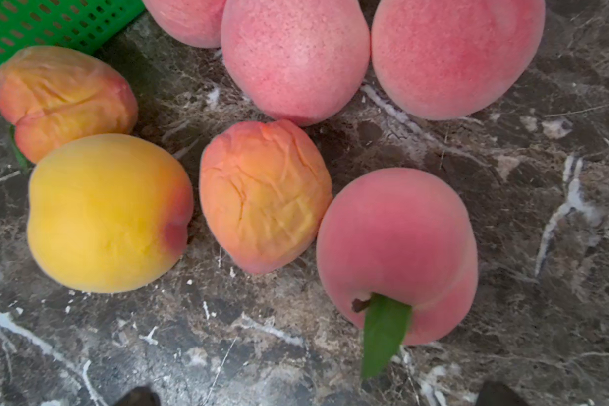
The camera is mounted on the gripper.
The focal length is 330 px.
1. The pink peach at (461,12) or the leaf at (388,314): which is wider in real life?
the pink peach
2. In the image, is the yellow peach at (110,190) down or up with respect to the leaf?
up
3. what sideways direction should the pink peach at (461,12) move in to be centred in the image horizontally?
left
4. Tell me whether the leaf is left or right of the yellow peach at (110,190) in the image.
right
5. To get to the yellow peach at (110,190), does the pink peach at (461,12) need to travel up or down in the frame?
down
